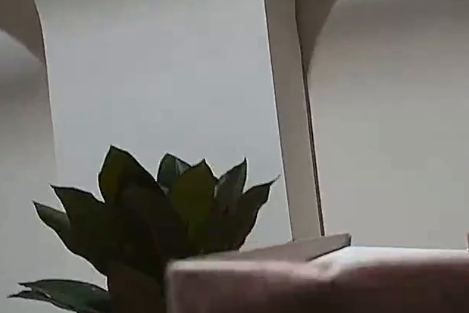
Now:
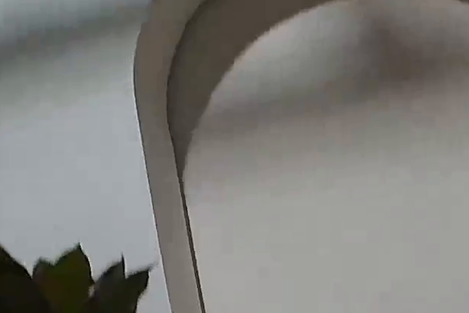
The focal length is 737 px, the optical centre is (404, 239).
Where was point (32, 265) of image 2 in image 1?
[158, 172]
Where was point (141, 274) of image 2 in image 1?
[263, 186]
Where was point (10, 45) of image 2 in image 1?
out of view
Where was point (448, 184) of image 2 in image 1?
out of view
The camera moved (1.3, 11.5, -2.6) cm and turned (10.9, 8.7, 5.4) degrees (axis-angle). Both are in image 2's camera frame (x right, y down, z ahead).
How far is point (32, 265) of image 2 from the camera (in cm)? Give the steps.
In image 1: (158, 172)
Lens distortion: too large to triangulate
Depth by eye ≈ 137.0 cm
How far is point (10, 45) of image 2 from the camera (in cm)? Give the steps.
In image 1: out of view, so can't triangulate
Depth by eye ≈ 145.4 cm
